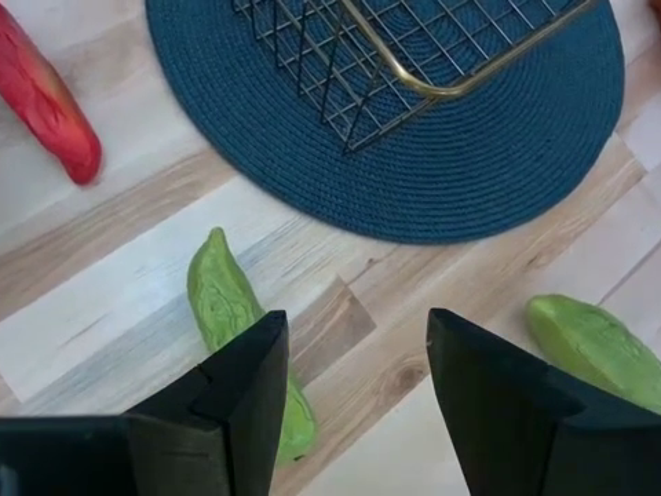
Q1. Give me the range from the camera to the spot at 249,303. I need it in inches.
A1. 9.3 in.

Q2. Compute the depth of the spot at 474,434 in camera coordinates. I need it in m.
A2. 0.082 m.

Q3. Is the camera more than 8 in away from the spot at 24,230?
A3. Yep.

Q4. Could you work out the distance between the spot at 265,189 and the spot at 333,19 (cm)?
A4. 14.5 cm.

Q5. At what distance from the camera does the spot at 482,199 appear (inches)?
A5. 12.7 in.

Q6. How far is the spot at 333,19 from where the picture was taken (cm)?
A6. 33.1 cm.

